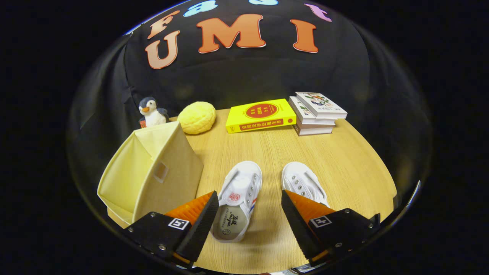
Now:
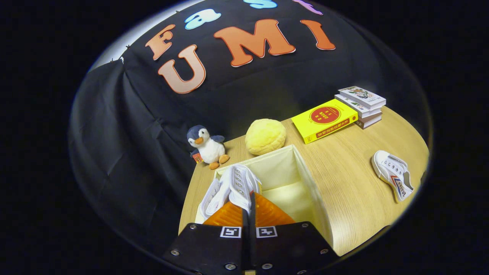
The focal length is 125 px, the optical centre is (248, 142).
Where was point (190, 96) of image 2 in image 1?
[160, 72]
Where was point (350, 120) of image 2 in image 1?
[285, 122]
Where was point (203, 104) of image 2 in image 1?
[167, 81]
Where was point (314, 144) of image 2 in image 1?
[236, 135]
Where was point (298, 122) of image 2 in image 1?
[233, 111]
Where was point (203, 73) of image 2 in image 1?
[174, 55]
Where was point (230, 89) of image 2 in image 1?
[191, 71]
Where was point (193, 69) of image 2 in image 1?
[169, 50]
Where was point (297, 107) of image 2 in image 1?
[247, 99]
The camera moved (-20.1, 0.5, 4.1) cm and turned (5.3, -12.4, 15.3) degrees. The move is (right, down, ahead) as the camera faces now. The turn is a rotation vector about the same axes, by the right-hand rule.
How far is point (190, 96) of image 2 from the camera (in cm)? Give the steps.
In image 1: (160, 72)
Lens distortion: too large to triangulate
Estimated depth ≈ 64.6 cm
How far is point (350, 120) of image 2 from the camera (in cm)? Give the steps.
In image 1: (285, 122)
Lens distortion: too large to triangulate
Estimated depth ≈ 36.8 cm
